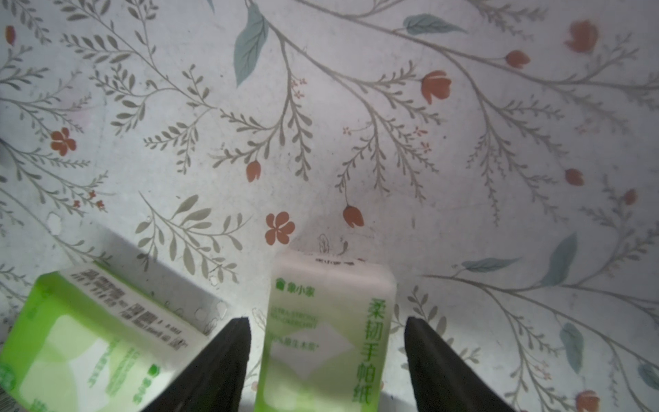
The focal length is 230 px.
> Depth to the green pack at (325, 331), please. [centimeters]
9.3
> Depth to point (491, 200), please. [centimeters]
11.7
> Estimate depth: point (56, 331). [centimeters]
9.8
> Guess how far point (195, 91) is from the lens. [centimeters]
12.4
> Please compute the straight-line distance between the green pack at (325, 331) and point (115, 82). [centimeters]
16.3
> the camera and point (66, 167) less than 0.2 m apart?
yep
